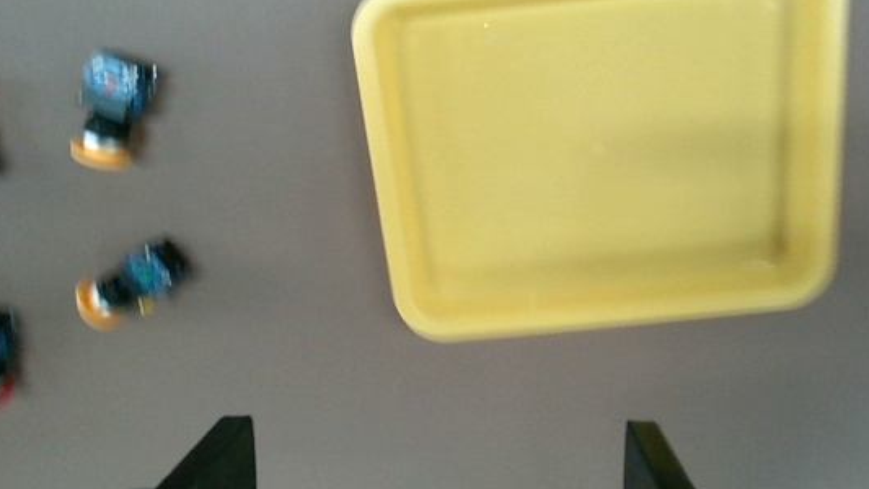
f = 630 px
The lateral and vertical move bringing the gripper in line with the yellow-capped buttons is 25 centimetres to the left and 10 centimetres up.
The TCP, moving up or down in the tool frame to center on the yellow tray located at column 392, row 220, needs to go 1 centimetre up.
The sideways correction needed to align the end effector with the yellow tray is 6 centimetres to the left.
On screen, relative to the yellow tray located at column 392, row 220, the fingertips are lower.
